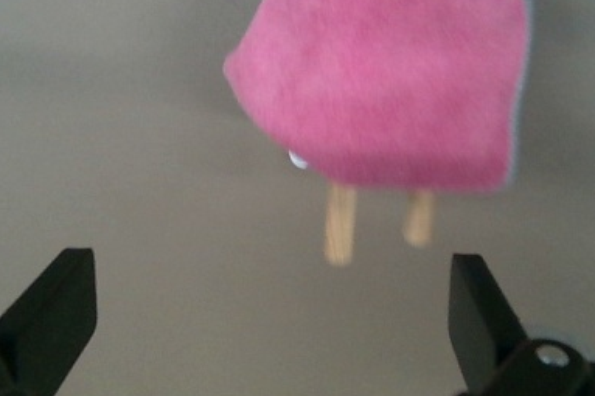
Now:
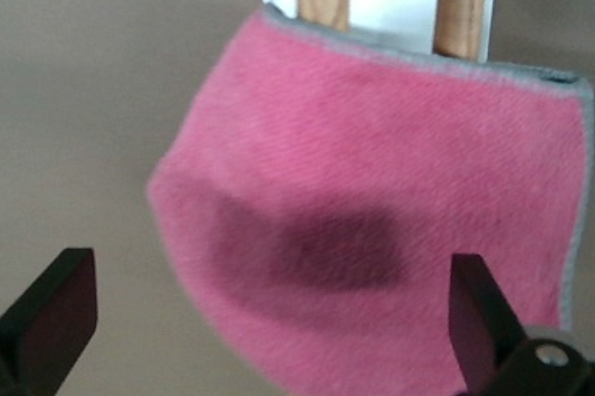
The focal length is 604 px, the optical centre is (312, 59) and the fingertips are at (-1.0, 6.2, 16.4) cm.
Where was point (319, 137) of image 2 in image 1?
[356, 0]
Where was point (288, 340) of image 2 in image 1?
[333, 142]
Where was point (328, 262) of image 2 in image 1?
[361, 86]
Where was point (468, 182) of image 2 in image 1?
[448, 38]
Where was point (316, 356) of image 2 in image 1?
[352, 151]
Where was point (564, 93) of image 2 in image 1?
out of view
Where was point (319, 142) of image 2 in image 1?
[356, 3]
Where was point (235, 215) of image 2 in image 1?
[296, 63]
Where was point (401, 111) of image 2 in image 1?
out of view
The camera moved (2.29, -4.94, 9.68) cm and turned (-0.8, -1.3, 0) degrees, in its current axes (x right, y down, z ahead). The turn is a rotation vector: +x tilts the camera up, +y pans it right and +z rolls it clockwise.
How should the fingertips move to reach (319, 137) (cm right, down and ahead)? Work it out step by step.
Match in image 1: (356, 0)
Lens distortion: small
Without the rotation = (356, 0) rotated by (0.8, 1.3, 0) degrees = (370, -9)
Parallax in y = -9 - 137 = -146 px
Pixels from centre = -9 - 59 = -68 px
Depth = (focal length * move down - pixels from centre * move ahead) / parallax = (604 * (-4.94) - (-68) * 9.68) / (-146) = (-2983.76 - (-658.24)) / (-146) = -2325.52 / (-146) = 15.9 cm
Right of the camera = (x - centre x) * depth / focal length = (319 - 312) * 15.9 / 604 = 0.2 cm
Down from the camera = (y - centre y) * depth / focal length = (137 - 59) * 15.9 / 604 = 2.1 cm
Offset = (right, down, depth) - fingertips = (0.2, 2.1, 15.9) - (-1.0, 6.2, 16.4) = (1.2, -4.1, -0.5) cm
Would closing now pinch that exact spot? no
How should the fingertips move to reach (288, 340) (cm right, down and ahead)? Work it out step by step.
Match in image 1: (333, 142)
Lens distortion: small
Without the rotation = (333, 142) rotated by (0.8, 1.3, 0) degrees = (347, 134)
Parallax in y = 134 - 340 = -206 px
Pixels from centre = 134 - 59 = 75 px
Depth = (focal length * move down - pixels from centre * move ahead) / parallax = (604 * (-4.94) - 75 * 9.68) / (-206) = (-2983.76 - 726) / (-206) = -3709.76 / (-206) = 18.0 cm
Right of the camera = (x - centre x) * depth / focal length = (288 - 312) * 18.0 / 604 = -0.7 cm
Down from the camera = (y - centre y) * depth / focal length = (340 - 59) * 18.0 / 604 = 8.4 cm
Offset = (right, down, depth) - fingertips = (-0.7, 8.4, 18.0) - (-1.0, 6.2, 16.4) = (0.3, 2.2, 1.6) cm
Would closing now pinch that exact spot? no
